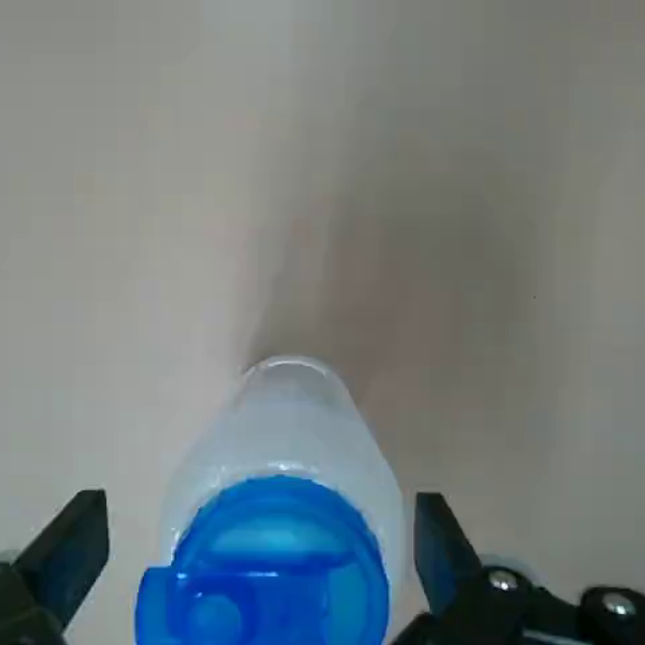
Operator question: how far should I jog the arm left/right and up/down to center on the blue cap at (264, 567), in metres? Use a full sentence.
To line the gripper up with the blue cap at (264, 567), it should move 0.002 metres to the right and 0.007 metres down.
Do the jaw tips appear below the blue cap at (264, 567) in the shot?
No.
